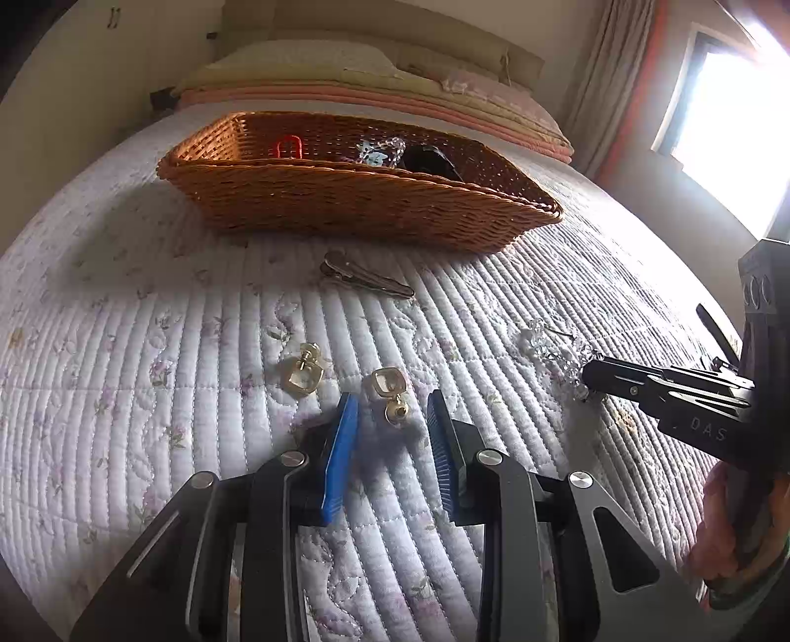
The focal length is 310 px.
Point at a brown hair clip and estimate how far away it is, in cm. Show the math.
Pixel: (363, 279)
Endpoints: (324, 259), (401, 298)
Size in the image = √((401 - 324)² + (298 - 259)²) = 86 px
Physical size ≈ 5.0 cm
Distance = focal length × physical size / size in the image = 310 × 5.0 / 86 = 18.0 cm
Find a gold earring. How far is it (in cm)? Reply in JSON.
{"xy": [388, 392], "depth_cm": 13.4}
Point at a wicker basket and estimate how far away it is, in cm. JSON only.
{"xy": [355, 208], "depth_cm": 17.7}
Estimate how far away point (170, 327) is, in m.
0.126
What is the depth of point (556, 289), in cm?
23.5
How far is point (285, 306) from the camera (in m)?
0.153
